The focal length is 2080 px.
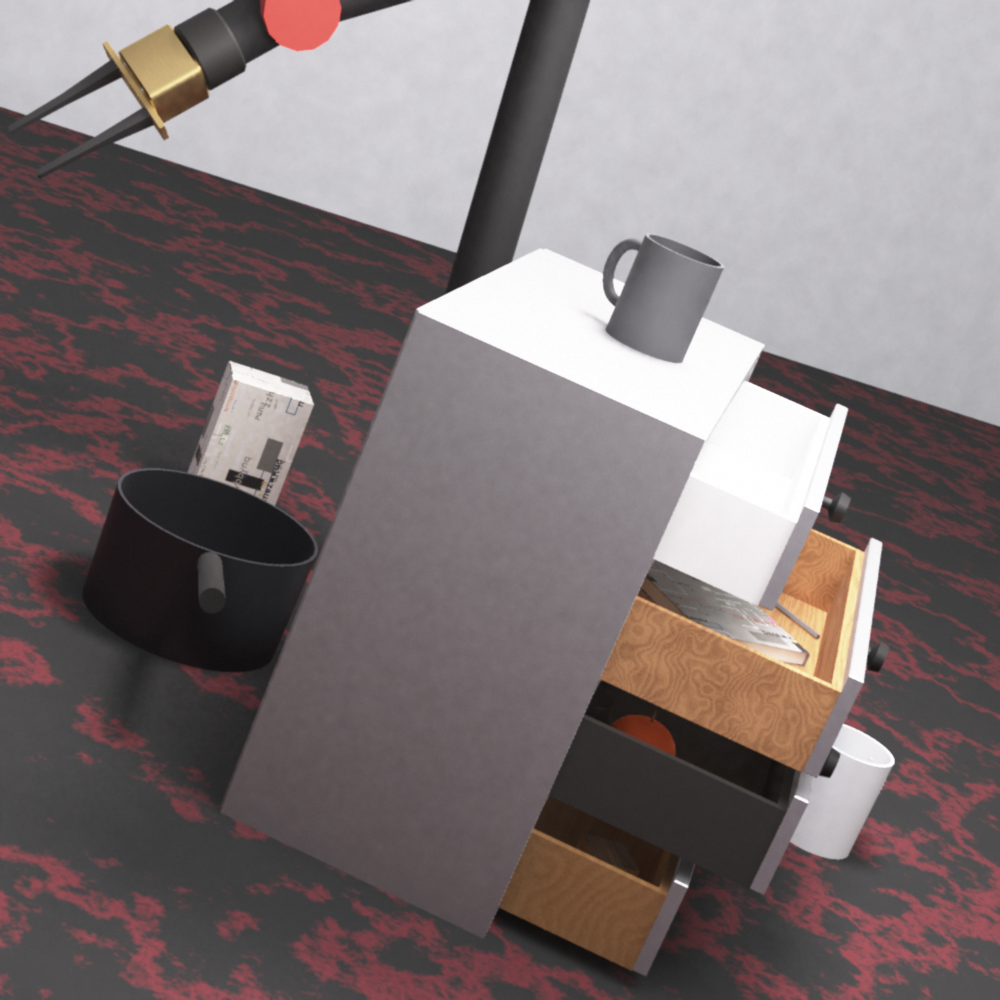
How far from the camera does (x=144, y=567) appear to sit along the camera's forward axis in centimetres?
189.8

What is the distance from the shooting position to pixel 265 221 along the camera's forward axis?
3914mm

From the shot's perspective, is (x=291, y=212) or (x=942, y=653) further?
(x=291, y=212)

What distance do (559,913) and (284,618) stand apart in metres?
0.451

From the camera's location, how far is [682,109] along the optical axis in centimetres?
441.8

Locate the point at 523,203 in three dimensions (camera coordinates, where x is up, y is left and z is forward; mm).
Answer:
(303, -24, 2122)

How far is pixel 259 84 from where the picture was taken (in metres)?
4.095

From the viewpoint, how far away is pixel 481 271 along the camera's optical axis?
7.005 ft

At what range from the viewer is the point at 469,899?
1651mm

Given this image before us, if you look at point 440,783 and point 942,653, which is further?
point 942,653

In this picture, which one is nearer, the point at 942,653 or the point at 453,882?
the point at 453,882

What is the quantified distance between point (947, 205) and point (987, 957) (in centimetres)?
299.1

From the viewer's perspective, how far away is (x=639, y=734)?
1.694 m

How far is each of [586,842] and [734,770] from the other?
0.662 ft

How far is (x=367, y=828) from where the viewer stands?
5.434 feet

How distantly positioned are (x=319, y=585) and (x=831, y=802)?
0.690 meters

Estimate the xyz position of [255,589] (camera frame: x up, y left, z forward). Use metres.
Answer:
(-0.082, 0.225, 1.910)
